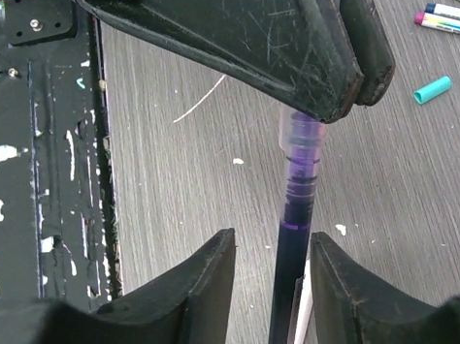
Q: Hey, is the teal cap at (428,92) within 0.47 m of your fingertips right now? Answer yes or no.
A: Yes.
